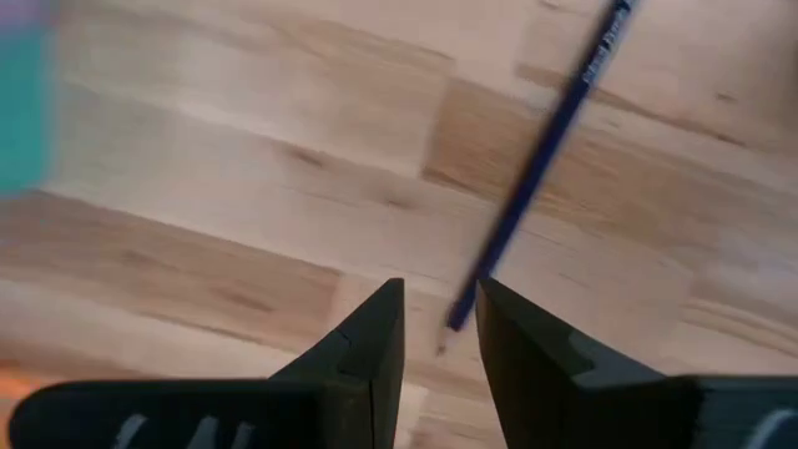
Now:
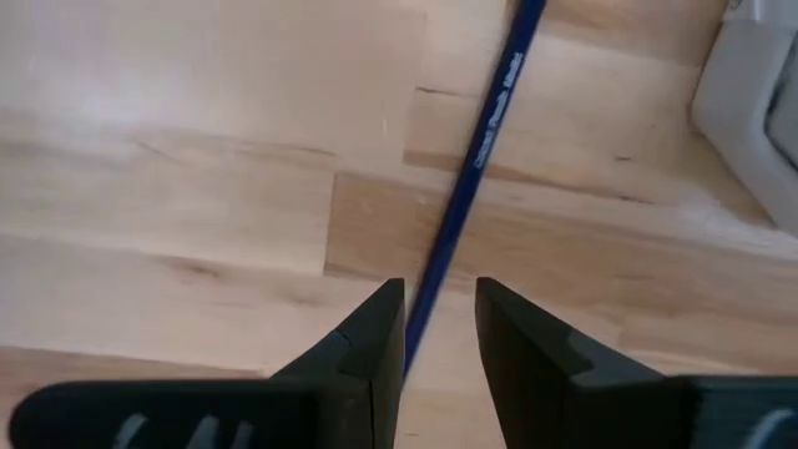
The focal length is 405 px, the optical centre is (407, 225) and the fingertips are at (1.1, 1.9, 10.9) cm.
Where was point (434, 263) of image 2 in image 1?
[526, 180]
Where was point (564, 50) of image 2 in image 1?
out of view
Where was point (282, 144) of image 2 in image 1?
[406, 44]
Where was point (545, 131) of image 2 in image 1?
[652, 60]
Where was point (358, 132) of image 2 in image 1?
[477, 40]
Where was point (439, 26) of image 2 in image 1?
out of view
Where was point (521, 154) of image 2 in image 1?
[626, 80]
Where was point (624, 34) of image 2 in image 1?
out of view
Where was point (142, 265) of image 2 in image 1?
[255, 147]
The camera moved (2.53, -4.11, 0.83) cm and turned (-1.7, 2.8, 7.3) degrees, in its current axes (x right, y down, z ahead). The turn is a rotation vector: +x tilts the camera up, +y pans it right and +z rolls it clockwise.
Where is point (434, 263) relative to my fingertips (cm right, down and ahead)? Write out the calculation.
In image 1: (526, 180)
Lens distortion: small
Corrected for the turn = (526, 180) rotated by (1.7, -2.8, -7.3) degrees = (498, 155)
Disparity in y = 155 - 263 = -108 px
Pixels from centre = 155 - 225 = -70 px
Depth = (focal length · move down - pixels from centre · move ahead) / disparity = (405 · (-4.11) - (-70) · 0.83) / (-108) = (-1664.55 - (-58.1)) / (-108) = -1606.45 / (-108) = 14.9 cm
Right of the camera = (x - centre x) · depth / focal length = (434 - 407) · 14.9 / 405 = 1.0 cm
Down from the camera = (y - centre y) · depth / focal length = (263 - 225) · 14.9 / 405 = 1.4 cm
Offset = (right, down, depth) - fingertips = (1.0, 1.4, 14.9) - (1.1, 1.9, 10.9) = (-0.1, -0.5, 4.0) cm
Between the fingers? no
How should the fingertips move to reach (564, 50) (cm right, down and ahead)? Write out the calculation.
In image 1: out of view, so can't triangulate
Depth by eye ≈ 12.8 cm
Right of the camera = (x - centre x) · depth / focal length = (564 - 407) · 12.8 / 405 = 5.0 cm
Down from the camera = (y - centre y) · depth / focal length = (50 - 225) · 12.8 / 405 = -5.5 cm
Offset = (right, down, depth) - fingertips = (5.0, -5.5, 12.8) - (1.1, 1.9, 10.9) = (3.9, -7.4, 1.9) cm
Between the fingers? no
